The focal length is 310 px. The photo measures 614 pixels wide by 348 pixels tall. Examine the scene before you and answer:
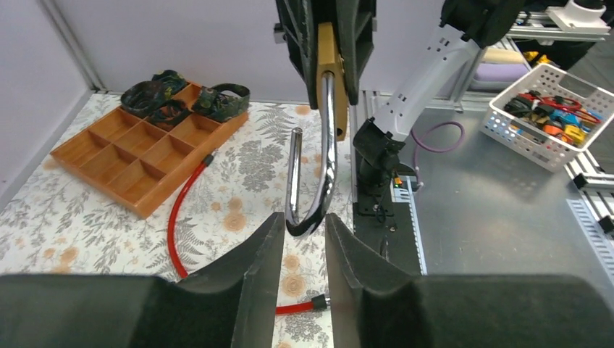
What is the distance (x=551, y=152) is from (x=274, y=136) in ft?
2.070

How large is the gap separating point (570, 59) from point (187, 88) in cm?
156.6

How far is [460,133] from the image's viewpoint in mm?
789

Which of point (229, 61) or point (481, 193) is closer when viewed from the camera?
point (481, 193)

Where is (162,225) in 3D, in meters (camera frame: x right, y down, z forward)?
(-0.285, 0.095, 0.605)

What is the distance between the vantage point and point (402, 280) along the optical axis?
0.070 m

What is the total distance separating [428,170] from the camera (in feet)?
2.325

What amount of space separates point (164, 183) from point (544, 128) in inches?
35.42

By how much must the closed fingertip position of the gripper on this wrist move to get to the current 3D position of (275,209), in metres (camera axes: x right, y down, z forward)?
(-0.065, 0.047, 0.486)

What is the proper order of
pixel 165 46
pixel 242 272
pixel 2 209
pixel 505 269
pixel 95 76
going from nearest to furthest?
1. pixel 242 272
2. pixel 505 269
3. pixel 2 209
4. pixel 165 46
5. pixel 95 76

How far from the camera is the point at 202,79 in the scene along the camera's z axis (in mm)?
880

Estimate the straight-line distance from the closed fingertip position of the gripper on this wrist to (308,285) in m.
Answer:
0.427

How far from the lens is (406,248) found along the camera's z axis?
0.587 metres

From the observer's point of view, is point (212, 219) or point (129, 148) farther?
point (129, 148)

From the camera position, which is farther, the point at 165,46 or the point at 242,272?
the point at 165,46

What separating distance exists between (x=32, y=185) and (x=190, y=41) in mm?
485

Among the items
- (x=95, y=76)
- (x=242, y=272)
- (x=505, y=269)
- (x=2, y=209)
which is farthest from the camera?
(x=95, y=76)

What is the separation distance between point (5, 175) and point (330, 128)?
826mm

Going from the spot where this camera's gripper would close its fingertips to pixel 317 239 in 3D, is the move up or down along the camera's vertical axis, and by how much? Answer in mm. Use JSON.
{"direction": "down", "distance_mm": 100}

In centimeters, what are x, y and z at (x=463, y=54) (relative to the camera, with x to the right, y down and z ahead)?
(23.7, -18.9, 47.4)

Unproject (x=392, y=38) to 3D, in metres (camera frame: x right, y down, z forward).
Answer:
(0.209, -0.344, 0.768)

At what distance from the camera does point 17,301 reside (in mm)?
32

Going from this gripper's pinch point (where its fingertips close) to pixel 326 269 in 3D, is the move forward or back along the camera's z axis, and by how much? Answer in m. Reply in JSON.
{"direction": "forward", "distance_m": 0.411}

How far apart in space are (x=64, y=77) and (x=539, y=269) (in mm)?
1166

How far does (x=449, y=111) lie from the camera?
843 millimetres

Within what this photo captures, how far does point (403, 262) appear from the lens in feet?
1.862

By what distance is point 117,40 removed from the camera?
798 millimetres
